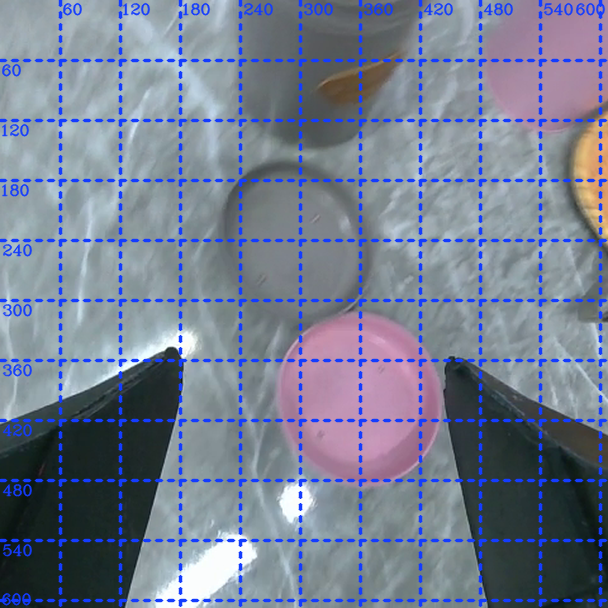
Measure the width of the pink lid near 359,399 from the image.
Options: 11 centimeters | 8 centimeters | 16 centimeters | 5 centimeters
11 centimeters
